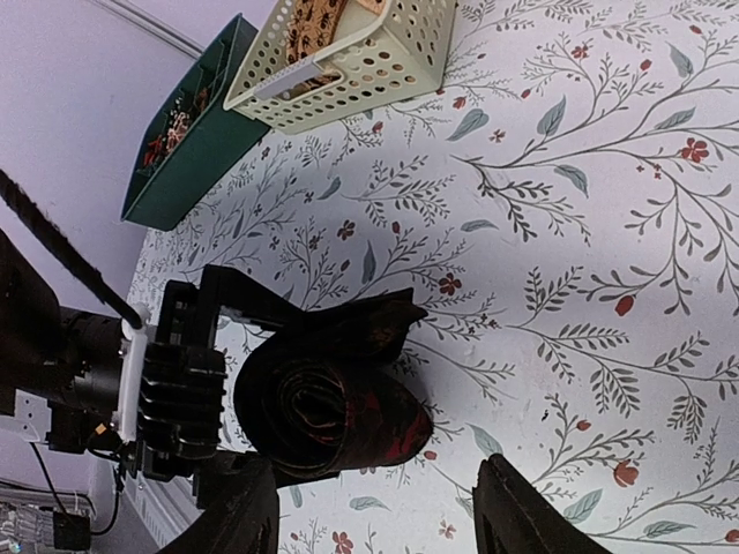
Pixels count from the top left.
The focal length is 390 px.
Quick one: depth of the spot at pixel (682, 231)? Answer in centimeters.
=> 15.0 cm.
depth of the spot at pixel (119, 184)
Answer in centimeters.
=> 67.2 cm.
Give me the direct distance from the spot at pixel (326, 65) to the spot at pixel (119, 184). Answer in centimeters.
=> 63.2 cm.
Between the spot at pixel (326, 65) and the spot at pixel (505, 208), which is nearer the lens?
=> The spot at pixel (505, 208).
